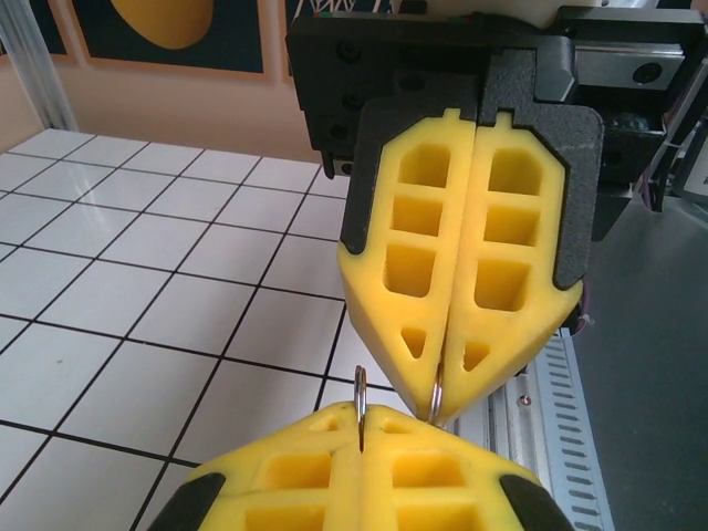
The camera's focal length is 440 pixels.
Need depth of the spot at (343, 111) from the camera. Measure in centimeters.

about 13 centimeters

Give me the range from the camera to the spot at (496, 408). Measure in centimeters.

about 38 centimeters

How far is it from the spot at (167, 211) over to the spot at (534, 27)? Measure in centimeters.

about 55 centimeters

Quick one: depth of the spot at (167, 211)? Measure in centimeters.

about 58 centimeters

I need to know which is nearer the camera, the spot at (651, 329) or the spot at (656, 474).

the spot at (656, 474)

